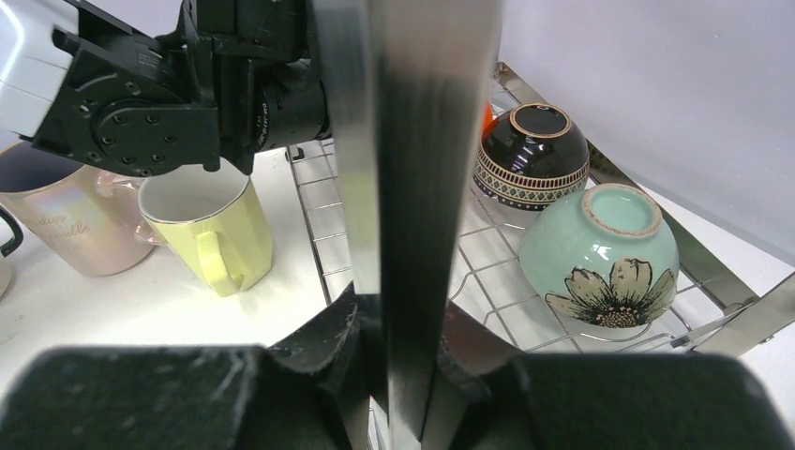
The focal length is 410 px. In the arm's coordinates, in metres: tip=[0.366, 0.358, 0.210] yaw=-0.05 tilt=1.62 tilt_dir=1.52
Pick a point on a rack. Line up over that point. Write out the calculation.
Rack: at (492, 292)
Where the gripper would land: (408, 432)
Error right in the picture ≈ 0.078 m
Error up in the picture ≈ 0.115 m
Picture right, in the arm's axes = (cos(yaw), sin(yaw)) = (cos(-0.05), sin(-0.05)) = (0.999, -0.050)
Picture up, in the arm's axes = (-sin(yaw), cos(yaw)) = (0.050, 0.999)
Move = error right * picture right + error up * picture up = 0.078 * (0.999, -0.050) + 0.115 * (0.050, 0.999) = (0.084, 0.111) m
Goal = tip + move = (0.366, 0.358) + (0.084, 0.111) = (0.450, 0.469) m
Length of the move = sqrt(0.084^2 + 0.111^2) = 0.139 m
Lined up already (within 0.02 m)? 0.139 >= 0.02, so no
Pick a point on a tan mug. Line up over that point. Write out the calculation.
Tan mug: at (73, 201)
Where the gripper would land: (408, 432)
Error right in the picture ≈ -0.269 m
Error up in the picture ≈ 0.148 m
Picture right, in the arm's axes = (cos(yaw), sin(yaw)) = (cos(-0.05), sin(-0.05)) = (0.999, -0.050)
Picture up, in the arm's axes = (-sin(yaw), cos(yaw)) = (0.050, 0.999)
Move = error right * picture right + error up * picture up = -0.269 * (0.999, -0.050) + 0.148 * (0.050, 0.999) = (-0.261, 0.161) m
Goal = tip + move = (0.366, 0.358) + (-0.261, 0.161) = (0.105, 0.519) m
Length of the move = sqrt((-0.261)^2 + 0.161^2) = 0.307 m
Lined up already (within 0.02 m)? 0.307 >= 0.02, so no
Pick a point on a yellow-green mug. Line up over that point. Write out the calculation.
Yellow-green mug: at (200, 206)
Where the gripper would land: (408, 432)
Error right in the picture ≈ -0.169 m
Error up in the picture ≈ 0.152 m
Picture right, in the arm's axes = (cos(yaw), sin(yaw)) = (cos(-0.05), sin(-0.05)) = (0.999, -0.050)
Picture up, in the arm's axes = (-sin(yaw), cos(yaw)) = (0.050, 0.999)
Move = error right * picture right + error up * picture up = -0.169 * (0.999, -0.050) + 0.152 * (0.050, 0.999) = (-0.161, 0.160) m
Goal = tip + move = (0.366, 0.358) + (-0.161, 0.160) = (0.205, 0.518) m
Length of the move = sqrt((-0.161)^2 + 0.160^2) = 0.227 m
Lined up already (within 0.02 m)? 0.227 >= 0.02, so no
